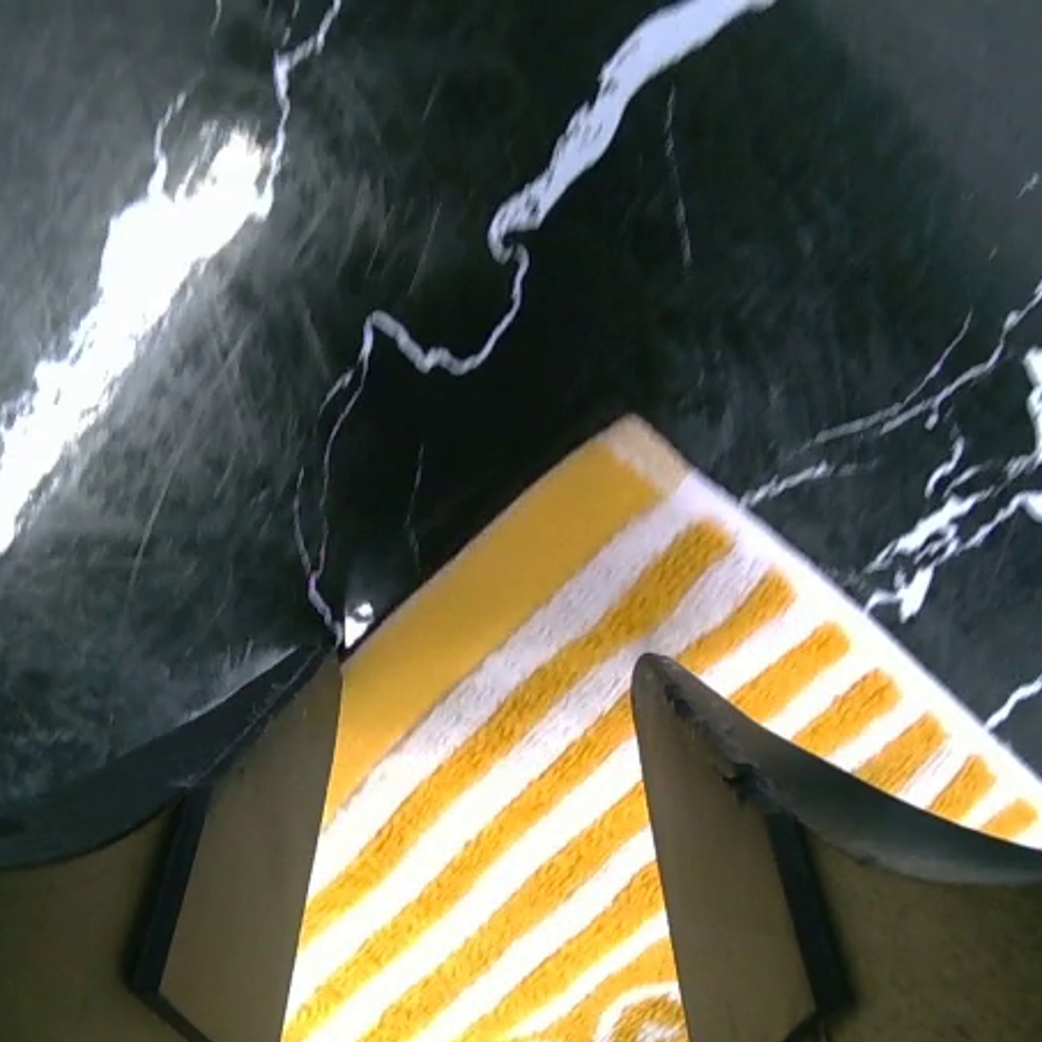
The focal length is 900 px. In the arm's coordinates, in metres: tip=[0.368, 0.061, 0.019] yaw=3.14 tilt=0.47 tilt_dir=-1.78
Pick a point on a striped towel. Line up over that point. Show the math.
Striped towel: pixel (484, 953)
Going straight down, the gripper lands at: (479, 650)
Error right in the picture ≈ 0.001 m
Error up in the picture ≈ -0.073 m
Picture right, in the arm's axes = (cos(yaw), sin(yaw)) = (cos(3.14), sin(3.14)) = (-1.000, 0.002)
Picture up, in the arm's axes = (-sin(yaw), cos(yaw)) = (-0.002, -1.000)
Move = error right · picture right + error up · picture up = 0.001 · (-1.000, 0.002) + (-0.073) · (-0.002, -1.000) = (-0.001, 0.073) m
Goal = tip + move = (0.368, 0.061) + (-0.001, 0.073) = (0.367, 0.134) m
Distance to move = √((-0.001)² + 0.073²) = 0.073 m
Lined up to begin with (within 0.02 m)? 0.073 ≥ 0.02, so no
